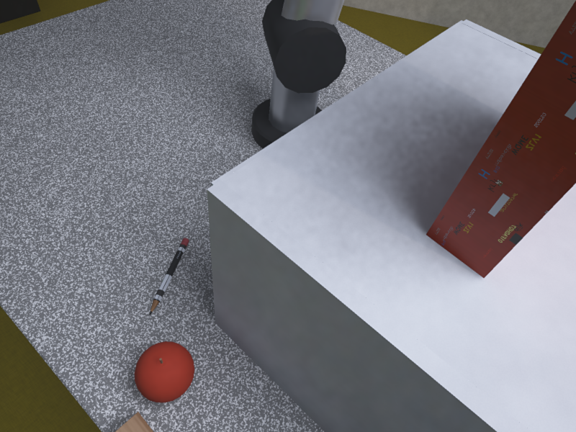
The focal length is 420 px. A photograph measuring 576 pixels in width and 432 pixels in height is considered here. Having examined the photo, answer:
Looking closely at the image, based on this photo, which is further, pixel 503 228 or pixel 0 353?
pixel 0 353

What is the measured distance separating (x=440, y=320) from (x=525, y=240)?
116 mm

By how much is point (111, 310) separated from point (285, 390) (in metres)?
0.241

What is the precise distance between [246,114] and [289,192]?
498 mm

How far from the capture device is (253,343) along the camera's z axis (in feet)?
1.560

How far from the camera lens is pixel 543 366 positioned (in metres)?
0.273

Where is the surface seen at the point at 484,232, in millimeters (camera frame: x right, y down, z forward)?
(136, 12, 289)

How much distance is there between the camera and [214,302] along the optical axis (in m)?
0.489

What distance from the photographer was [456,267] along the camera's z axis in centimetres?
31.5

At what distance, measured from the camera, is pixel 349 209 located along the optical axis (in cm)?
33.9

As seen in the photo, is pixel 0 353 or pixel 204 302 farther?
pixel 0 353

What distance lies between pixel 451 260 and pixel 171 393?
1.039ft

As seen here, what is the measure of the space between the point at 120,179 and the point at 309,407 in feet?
1.469

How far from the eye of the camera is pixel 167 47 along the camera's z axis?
0.909 m

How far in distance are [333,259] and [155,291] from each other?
333 millimetres

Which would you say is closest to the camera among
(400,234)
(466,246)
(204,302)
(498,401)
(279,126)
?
(498,401)

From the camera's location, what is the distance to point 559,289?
313mm

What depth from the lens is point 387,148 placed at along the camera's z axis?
15.34 inches

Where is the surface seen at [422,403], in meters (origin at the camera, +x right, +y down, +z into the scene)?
(0.092, 0.129, 0.287)

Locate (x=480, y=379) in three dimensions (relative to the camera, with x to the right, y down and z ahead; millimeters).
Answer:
(122, 103, 264)

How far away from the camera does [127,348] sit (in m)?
0.506

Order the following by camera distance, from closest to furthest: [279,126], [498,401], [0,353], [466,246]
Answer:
1. [498,401]
2. [466,246]
3. [279,126]
4. [0,353]
